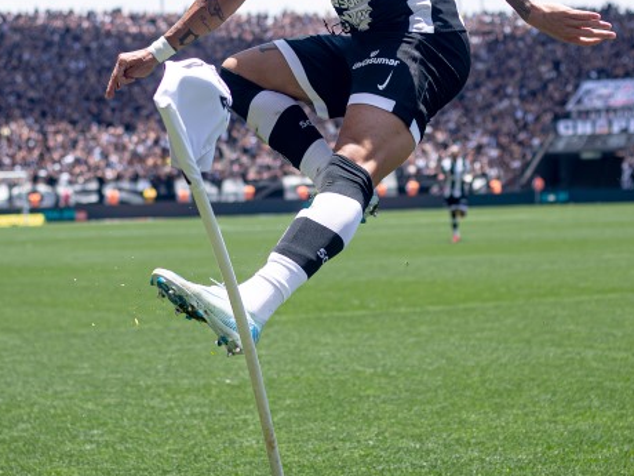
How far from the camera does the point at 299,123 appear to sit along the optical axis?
16.7ft

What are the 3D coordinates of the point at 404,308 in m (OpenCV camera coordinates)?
(0.87, 0.70, 12.76)

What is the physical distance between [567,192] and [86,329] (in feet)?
133

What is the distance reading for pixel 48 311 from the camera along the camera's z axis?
13493 mm

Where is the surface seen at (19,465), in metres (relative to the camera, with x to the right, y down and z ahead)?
(-1.28, 0.98, 5.58)

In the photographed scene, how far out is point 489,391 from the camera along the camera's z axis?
24.0 feet

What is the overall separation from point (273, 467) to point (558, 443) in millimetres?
2165

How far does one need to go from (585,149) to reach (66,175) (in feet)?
70.8

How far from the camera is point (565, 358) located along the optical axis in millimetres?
8679

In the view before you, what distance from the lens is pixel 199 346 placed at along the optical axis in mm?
10055

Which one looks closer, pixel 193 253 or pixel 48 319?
pixel 48 319

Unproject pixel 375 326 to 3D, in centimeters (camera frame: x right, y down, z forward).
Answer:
(51, 77, 1119)

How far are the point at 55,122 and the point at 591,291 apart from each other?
132ft

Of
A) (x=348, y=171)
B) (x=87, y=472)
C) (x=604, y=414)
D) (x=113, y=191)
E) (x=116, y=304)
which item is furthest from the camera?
(x=113, y=191)

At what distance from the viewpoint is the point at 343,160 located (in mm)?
4460

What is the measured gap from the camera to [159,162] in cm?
5049

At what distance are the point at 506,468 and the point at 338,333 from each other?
5474 mm

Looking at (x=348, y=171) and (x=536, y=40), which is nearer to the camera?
(x=348, y=171)

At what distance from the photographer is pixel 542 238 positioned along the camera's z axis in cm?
2587

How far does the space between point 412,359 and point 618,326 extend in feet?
7.91

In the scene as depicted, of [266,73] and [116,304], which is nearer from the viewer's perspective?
[266,73]

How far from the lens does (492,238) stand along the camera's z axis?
26586mm

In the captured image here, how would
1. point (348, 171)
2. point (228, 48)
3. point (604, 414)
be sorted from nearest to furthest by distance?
point (348, 171)
point (604, 414)
point (228, 48)
